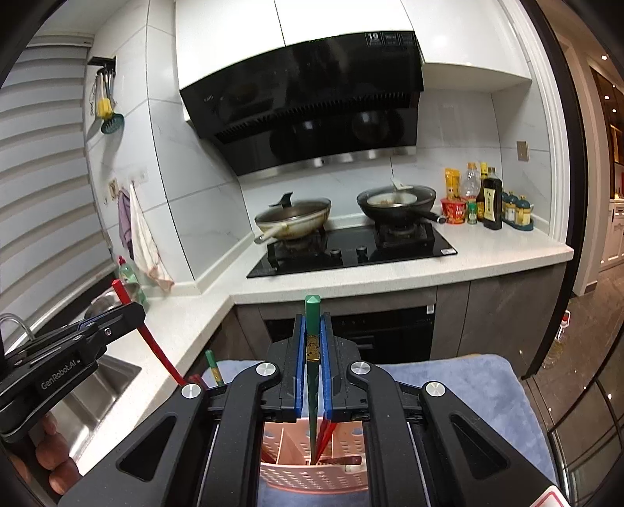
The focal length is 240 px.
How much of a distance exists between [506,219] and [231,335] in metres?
1.298

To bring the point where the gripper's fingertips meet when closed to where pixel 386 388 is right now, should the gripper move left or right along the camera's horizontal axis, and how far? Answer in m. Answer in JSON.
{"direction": "right", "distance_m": 0.022}

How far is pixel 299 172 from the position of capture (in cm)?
116.7

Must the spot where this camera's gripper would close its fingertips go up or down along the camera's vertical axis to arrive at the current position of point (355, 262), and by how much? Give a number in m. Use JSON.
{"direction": "up", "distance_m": 0.035}

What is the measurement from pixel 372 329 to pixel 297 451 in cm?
57.8

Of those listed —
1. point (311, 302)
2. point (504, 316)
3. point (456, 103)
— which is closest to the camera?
point (311, 302)

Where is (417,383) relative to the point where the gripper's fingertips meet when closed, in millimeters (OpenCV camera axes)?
(198, 196, 261)

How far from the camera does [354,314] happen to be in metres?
0.767

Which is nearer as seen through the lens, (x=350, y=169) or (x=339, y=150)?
(x=339, y=150)

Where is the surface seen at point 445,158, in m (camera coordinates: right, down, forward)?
(0.670, -0.527, 1.015)

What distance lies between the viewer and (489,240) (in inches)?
29.73

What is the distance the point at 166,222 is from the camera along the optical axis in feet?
2.385

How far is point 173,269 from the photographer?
31.76 inches

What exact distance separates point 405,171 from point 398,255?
535mm

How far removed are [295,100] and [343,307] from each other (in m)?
0.750

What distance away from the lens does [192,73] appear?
25.35 inches

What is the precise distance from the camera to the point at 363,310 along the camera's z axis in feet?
2.471

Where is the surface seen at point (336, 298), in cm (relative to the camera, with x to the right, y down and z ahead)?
(7.2, 11.2, 74.7)

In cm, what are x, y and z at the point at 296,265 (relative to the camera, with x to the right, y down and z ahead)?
(-6.2, 1.2, 90.3)

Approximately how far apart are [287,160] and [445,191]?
81.4cm

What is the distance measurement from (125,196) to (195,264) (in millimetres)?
406

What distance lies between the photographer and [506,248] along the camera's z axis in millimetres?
673

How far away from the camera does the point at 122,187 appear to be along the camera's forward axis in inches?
27.30

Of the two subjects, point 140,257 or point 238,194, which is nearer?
point 140,257

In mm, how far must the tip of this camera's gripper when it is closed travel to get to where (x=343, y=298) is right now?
626

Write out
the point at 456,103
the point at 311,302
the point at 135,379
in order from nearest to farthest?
the point at 311,302
the point at 135,379
the point at 456,103

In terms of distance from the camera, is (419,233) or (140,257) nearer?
(140,257)
